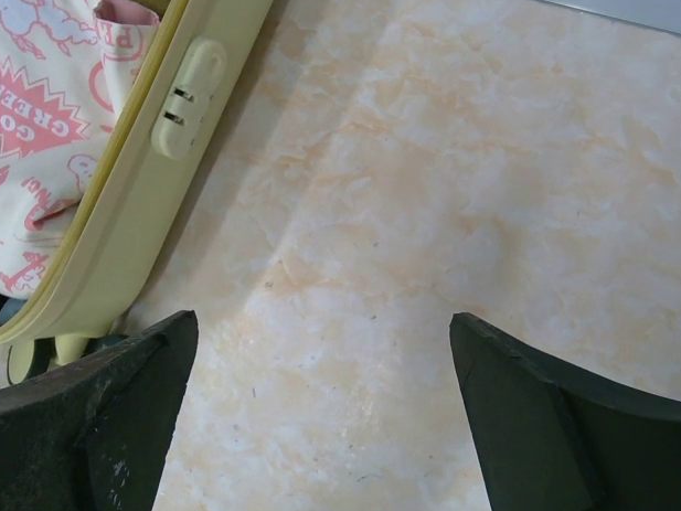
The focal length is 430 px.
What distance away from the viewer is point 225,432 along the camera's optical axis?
33.1cm

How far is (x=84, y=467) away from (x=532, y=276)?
0.259 m

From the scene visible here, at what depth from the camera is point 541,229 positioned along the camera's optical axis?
0.275m

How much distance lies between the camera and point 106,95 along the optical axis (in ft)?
0.866

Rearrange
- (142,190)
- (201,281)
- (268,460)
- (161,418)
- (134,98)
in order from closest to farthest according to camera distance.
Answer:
(161,418) → (134,98) → (142,190) → (268,460) → (201,281)

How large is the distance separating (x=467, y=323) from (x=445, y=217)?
0.171 metres

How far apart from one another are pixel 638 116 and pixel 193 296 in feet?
1.109

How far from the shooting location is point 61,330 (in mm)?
299

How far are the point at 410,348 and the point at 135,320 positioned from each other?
0.239m

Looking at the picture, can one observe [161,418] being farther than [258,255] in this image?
No

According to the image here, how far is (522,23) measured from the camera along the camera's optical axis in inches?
11.54

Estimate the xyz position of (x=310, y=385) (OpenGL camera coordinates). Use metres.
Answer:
(-0.022, -0.095, -0.313)

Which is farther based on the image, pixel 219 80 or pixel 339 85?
pixel 339 85

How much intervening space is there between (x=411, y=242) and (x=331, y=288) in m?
0.066

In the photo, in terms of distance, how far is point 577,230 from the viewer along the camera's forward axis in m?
0.268

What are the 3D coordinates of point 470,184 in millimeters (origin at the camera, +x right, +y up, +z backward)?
(88, 48, -292)

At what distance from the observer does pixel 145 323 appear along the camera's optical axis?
367mm

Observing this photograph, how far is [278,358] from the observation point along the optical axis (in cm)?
32.3

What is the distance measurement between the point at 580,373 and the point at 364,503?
9.71 inches

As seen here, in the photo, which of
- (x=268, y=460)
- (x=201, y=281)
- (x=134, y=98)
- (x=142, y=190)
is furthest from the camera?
(x=201, y=281)

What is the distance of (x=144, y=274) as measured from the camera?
1.114 feet

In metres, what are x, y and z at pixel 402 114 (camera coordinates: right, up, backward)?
(0.045, 0.102, -0.314)

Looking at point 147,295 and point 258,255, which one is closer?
point 258,255
